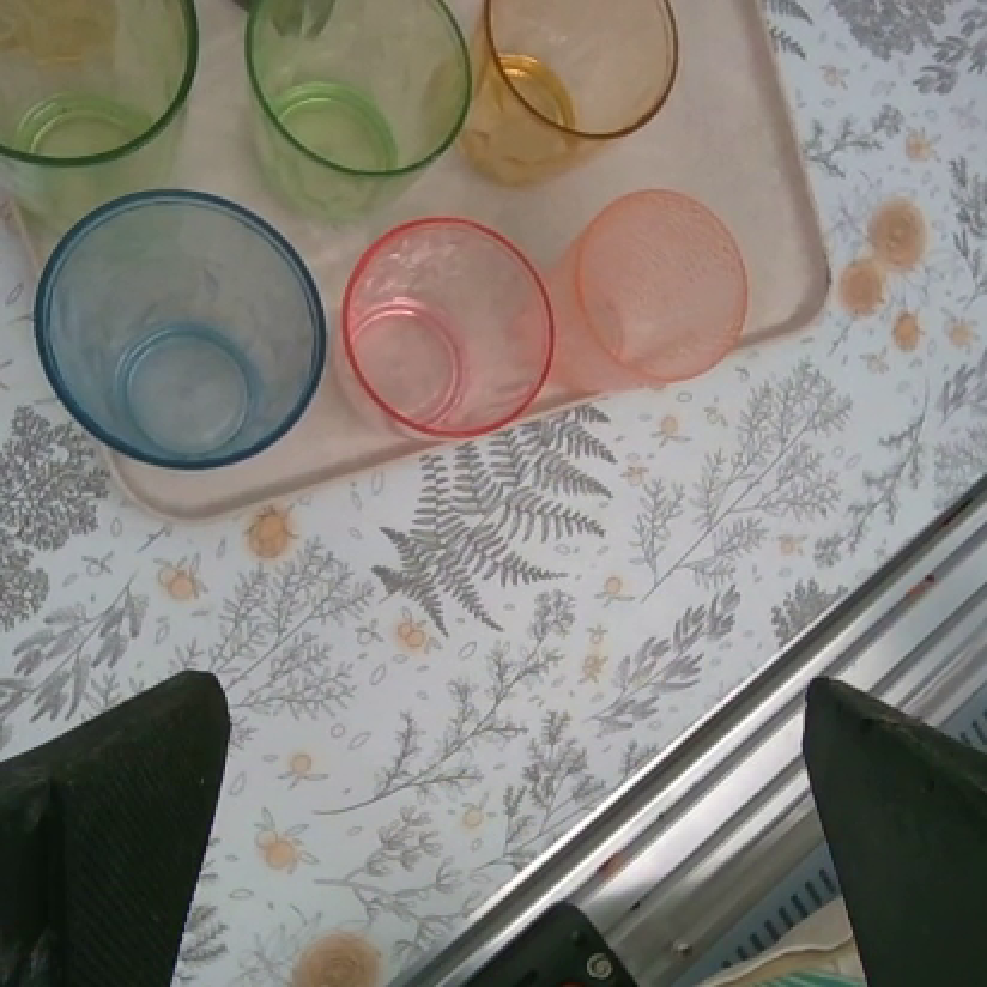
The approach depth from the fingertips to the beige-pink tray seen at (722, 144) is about 41.0cm.
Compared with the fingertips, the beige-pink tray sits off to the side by 10.9cm right.
